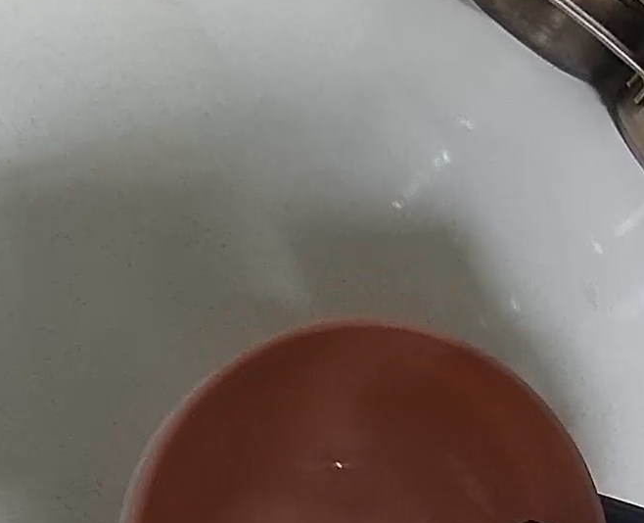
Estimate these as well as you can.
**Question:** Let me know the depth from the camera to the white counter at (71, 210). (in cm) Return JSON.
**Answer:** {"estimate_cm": 21.7}

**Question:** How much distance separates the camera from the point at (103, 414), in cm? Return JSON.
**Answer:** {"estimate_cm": 17.8}

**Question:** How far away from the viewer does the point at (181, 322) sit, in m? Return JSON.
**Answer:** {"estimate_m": 0.208}

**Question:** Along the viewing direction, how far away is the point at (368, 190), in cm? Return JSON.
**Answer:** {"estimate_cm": 28.8}

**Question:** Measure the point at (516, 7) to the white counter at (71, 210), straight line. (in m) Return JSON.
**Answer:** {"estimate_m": 0.426}

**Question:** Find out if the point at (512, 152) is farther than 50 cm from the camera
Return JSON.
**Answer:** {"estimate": false}

